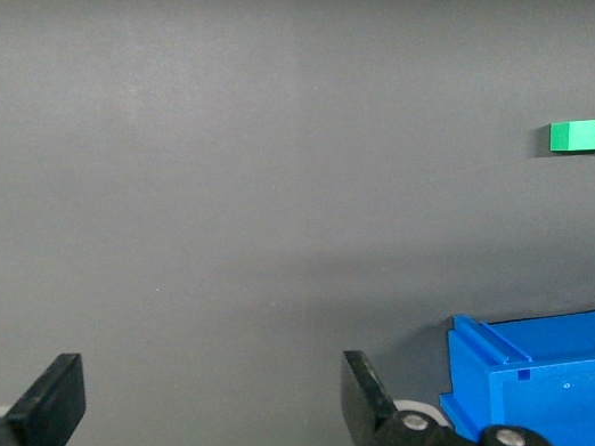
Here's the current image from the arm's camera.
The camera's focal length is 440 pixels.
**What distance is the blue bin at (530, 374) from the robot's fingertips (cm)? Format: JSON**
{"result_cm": 44.6}

